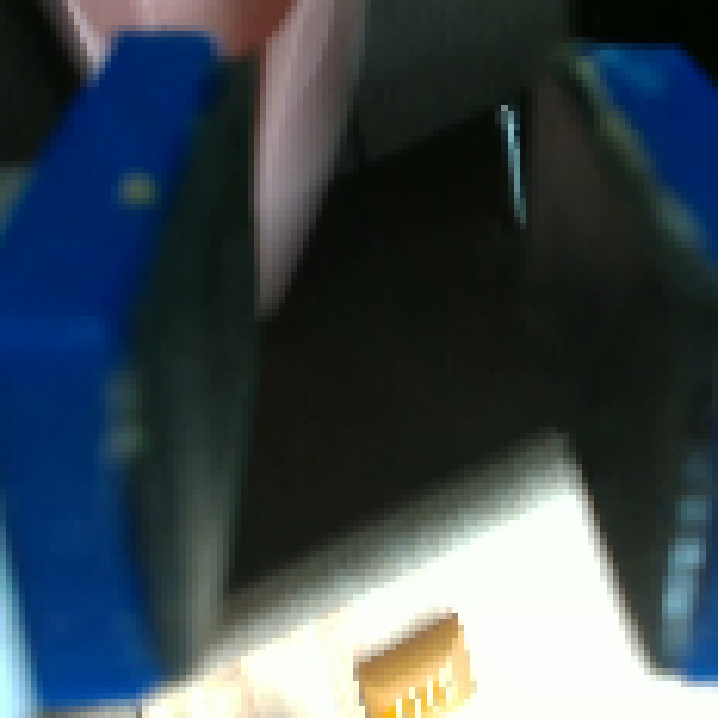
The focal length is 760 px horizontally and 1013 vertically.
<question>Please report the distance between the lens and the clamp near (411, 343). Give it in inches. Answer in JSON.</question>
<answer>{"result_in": 18.6}</answer>
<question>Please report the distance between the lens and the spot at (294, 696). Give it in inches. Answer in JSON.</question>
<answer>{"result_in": 25.9}</answer>
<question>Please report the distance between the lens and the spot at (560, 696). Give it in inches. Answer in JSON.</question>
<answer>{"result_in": 27.2}</answer>
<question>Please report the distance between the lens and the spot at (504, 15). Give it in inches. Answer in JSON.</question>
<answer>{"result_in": 21.0}</answer>
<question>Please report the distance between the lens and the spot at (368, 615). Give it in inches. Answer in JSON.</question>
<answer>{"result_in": 25.5}</answer>
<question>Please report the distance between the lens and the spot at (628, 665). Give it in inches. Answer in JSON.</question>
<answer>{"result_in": 27.2}</answer>
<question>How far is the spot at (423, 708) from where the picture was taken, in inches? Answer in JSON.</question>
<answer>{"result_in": 25.6}</answer>
